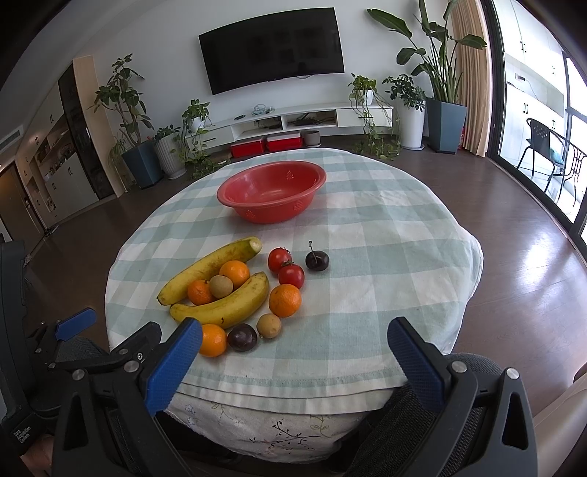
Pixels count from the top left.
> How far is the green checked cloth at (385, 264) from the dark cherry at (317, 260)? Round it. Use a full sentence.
The estimated distance from the dark cherry at (317, 260) to the green checked cloth at (385, 264) is 9 centimeters.
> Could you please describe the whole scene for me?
A robot's black gripper parts with blue pads frame a living room. In front of them, assorted fruit and a red bowl sit out together. A television hangs on the far wall above a low white unit, with potted plants on both sides.
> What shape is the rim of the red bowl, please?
Round
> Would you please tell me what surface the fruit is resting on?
A table covered with a checked cloth
